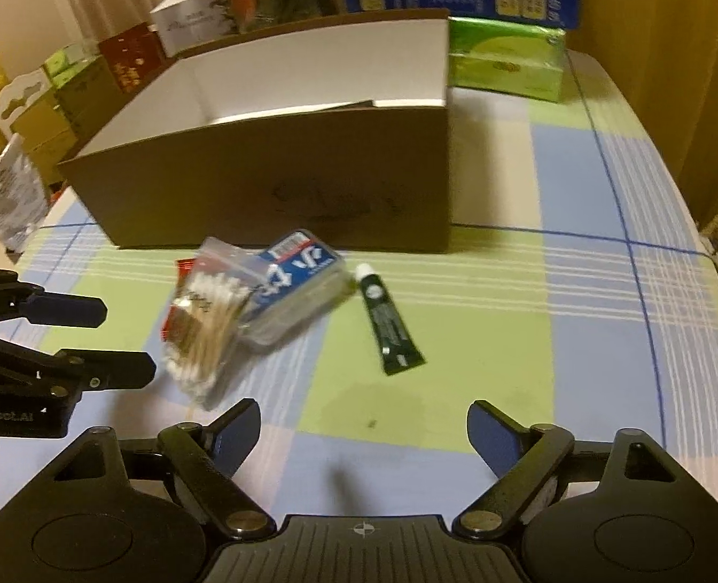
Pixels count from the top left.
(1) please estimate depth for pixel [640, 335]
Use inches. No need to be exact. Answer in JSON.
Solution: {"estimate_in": 9}
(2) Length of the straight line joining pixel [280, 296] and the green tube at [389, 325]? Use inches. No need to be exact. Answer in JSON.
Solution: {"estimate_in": 3}
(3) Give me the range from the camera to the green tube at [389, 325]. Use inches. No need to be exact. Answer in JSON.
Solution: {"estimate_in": 10}
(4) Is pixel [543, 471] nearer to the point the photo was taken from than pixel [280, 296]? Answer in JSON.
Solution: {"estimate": true}
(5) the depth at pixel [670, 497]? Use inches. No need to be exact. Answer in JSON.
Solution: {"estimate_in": 2}
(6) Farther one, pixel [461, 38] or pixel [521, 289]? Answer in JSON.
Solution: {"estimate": "pixel [461, 38]"}
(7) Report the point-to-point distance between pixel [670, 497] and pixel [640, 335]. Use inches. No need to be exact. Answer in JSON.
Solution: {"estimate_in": 8}
